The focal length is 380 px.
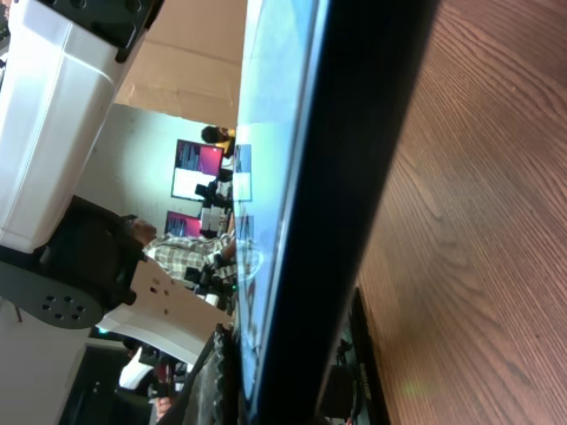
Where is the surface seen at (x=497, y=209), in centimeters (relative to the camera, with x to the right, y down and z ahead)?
(18.8, -0.3, 35.0)

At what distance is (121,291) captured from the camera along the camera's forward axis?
30.9cm

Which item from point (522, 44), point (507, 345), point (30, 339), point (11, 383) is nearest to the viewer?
point (507, 345)

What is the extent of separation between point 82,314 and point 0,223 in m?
0.095

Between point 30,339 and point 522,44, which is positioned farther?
point 30,339

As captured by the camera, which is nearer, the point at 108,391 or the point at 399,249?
the point at 399,249

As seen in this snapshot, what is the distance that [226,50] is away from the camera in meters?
0.772

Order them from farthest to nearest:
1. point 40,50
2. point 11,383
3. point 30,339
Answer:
1. point 30,339
2. point 11,383
3. point 40,50

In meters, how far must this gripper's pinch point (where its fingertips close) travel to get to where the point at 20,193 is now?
0.227

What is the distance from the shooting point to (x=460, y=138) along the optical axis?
1.379 feet

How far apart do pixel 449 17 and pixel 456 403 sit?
437mm

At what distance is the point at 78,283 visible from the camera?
0.930ft

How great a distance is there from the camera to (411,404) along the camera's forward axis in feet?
1.347

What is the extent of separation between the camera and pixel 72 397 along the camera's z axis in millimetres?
3391

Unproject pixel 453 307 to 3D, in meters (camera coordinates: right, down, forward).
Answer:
(0.162, 0.092, 0.380)

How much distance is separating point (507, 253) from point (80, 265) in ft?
1.140

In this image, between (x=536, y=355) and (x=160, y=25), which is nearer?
(x=536, y=355)

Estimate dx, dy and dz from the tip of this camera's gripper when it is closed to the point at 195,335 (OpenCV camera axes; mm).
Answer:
(-77, 83, 265)

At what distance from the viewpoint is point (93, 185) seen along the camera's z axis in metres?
3.635

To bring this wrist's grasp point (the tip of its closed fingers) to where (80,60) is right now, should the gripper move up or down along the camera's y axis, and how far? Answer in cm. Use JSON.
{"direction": "up", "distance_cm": 11.5}

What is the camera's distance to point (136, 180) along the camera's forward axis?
3.638 metres

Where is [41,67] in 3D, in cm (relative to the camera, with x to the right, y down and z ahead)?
(-13.1, -7.9, 19.7)

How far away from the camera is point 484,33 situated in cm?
41.4

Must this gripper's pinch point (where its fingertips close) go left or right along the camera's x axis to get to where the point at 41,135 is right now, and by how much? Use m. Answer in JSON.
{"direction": "left", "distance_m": 0.138}

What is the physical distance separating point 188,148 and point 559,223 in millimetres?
3195

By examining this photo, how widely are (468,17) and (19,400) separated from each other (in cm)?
426.4

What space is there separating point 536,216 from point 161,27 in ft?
2.349
